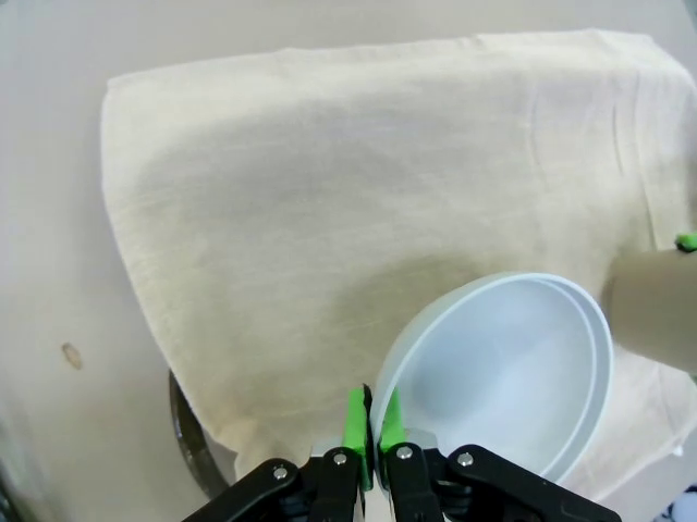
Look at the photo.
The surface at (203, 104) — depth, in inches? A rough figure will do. 6 in
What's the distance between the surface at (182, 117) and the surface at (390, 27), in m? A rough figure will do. 0.13 m
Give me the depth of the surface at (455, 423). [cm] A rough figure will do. 16 cm
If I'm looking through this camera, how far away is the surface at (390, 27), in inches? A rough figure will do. 8 in
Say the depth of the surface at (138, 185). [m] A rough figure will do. 0.15 m
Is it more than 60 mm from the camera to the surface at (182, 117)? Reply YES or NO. YES
